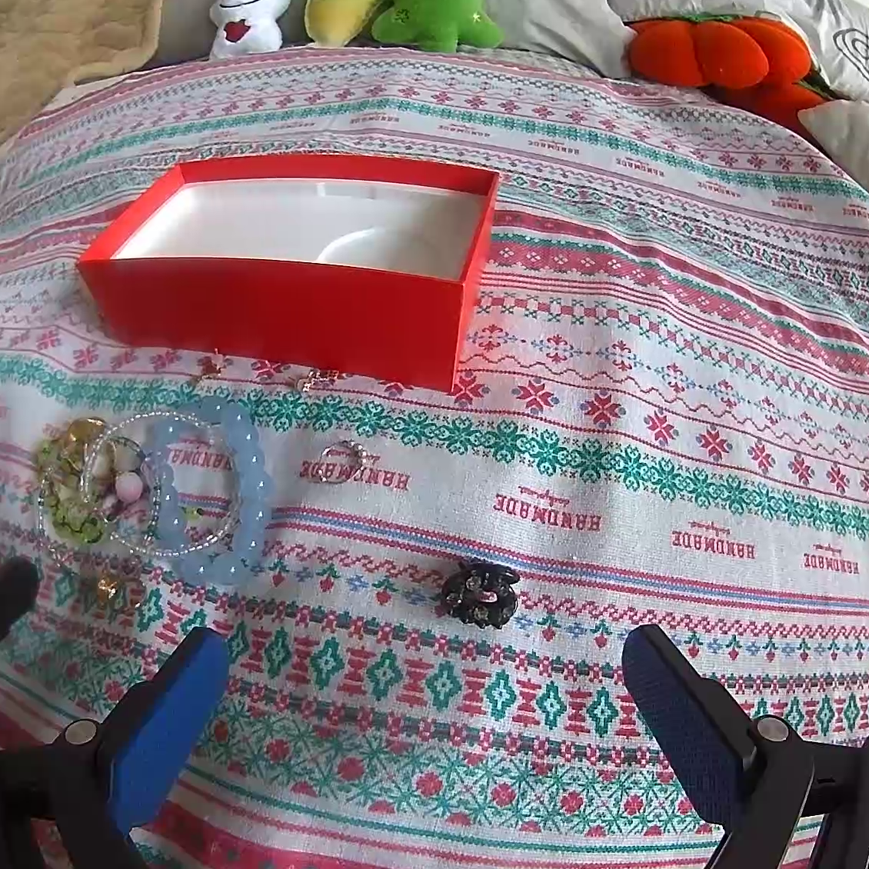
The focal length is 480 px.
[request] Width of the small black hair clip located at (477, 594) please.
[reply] around 0.024m
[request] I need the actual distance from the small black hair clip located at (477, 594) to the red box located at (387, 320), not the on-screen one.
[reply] around 0.098m
